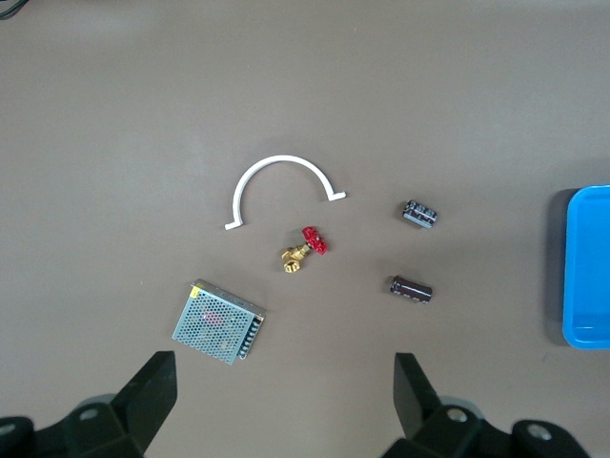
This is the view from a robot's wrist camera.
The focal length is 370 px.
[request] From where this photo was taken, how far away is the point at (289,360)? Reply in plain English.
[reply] The estimated depth of the point at (289,360) from the camera is 64.5 cm.
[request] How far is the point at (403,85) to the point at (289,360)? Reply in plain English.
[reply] The actual distance between the point at (403,85) and the point at (289,360) is close to 49.5 cm.
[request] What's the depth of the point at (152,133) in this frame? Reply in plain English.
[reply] The camera sees the point at (152,133) at a depth of 60.2 cm.
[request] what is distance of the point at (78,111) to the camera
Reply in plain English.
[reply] The point at (78,111) lies at roughly 60.1 cm from the camera.
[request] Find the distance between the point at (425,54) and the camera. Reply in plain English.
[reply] Looking through the camera, the point at (425,54) is about 57.3 cm away.
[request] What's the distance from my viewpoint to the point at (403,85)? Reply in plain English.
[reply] From the viewpoint of this photo, the point at (403,85) is 58.0 cm away.
